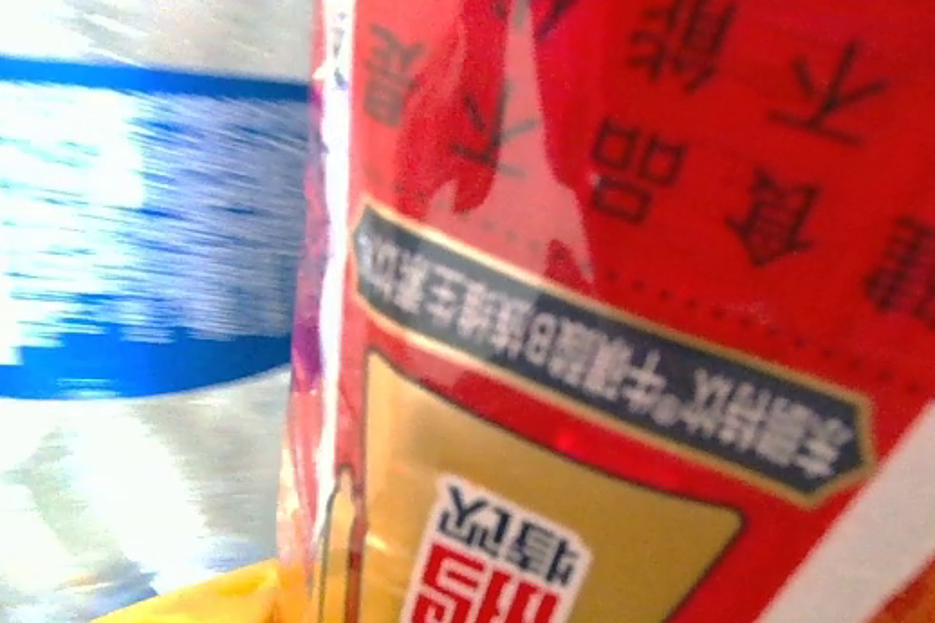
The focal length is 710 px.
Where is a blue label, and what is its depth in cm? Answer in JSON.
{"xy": [139, 212], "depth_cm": 8.6}
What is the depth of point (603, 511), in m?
0.049
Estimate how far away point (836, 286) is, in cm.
4.3
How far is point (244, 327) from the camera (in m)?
0.096
